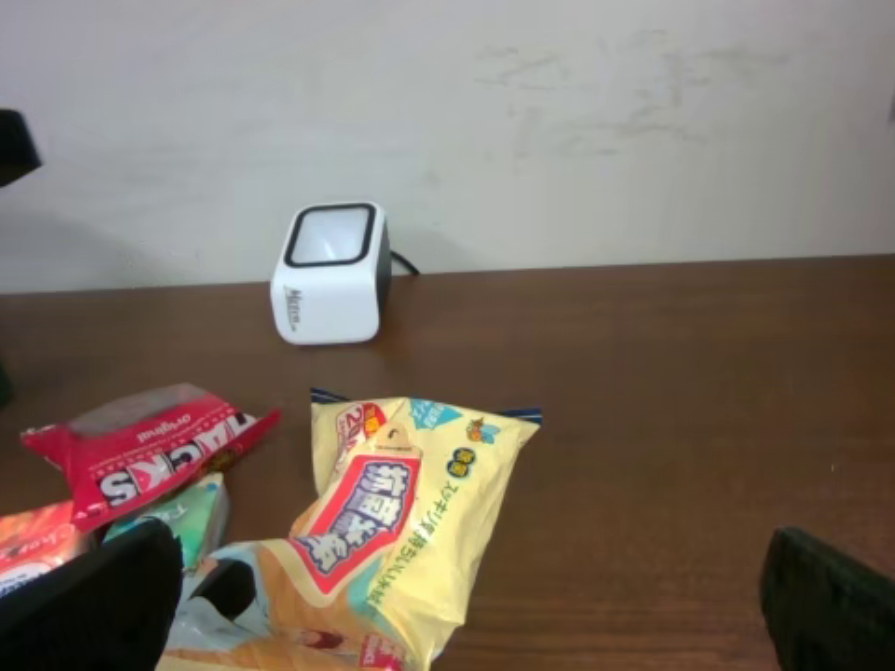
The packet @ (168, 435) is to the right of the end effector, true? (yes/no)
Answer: No.
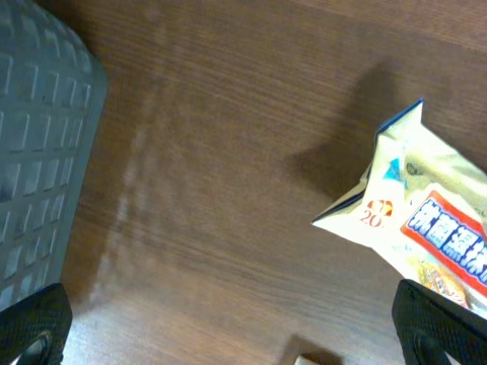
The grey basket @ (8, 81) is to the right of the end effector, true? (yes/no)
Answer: No.
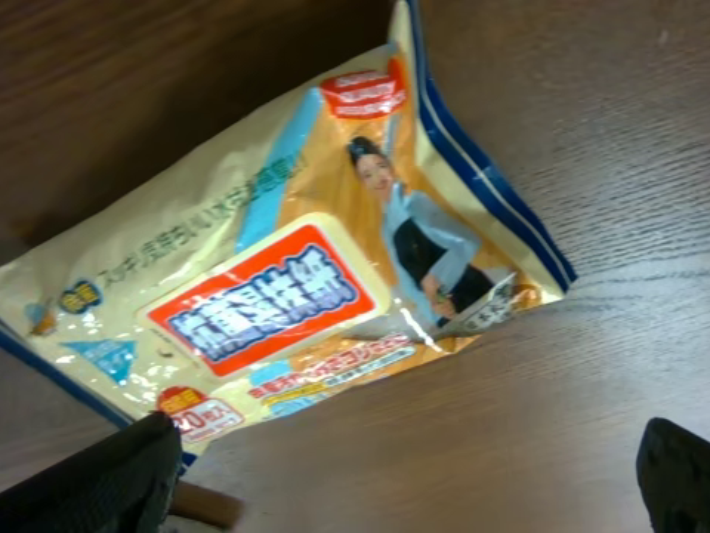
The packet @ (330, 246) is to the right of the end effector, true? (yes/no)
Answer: No.
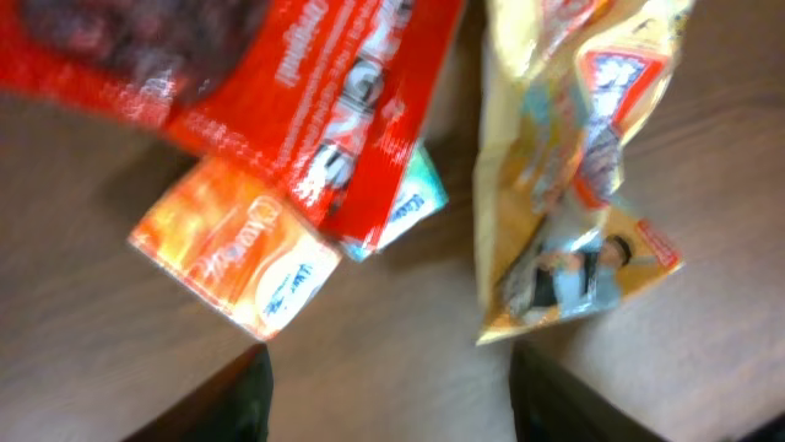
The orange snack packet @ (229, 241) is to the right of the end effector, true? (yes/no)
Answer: No.
